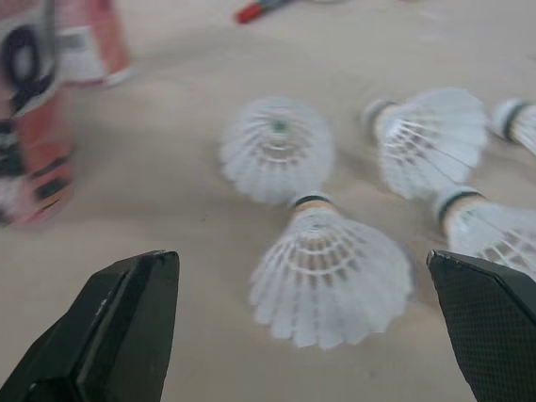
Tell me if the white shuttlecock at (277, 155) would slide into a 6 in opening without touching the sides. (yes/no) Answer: Yes.
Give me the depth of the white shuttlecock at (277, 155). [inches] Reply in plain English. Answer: Judging by eye, the white shuttlecock at (277, 155) is 8.8 in from the camera.
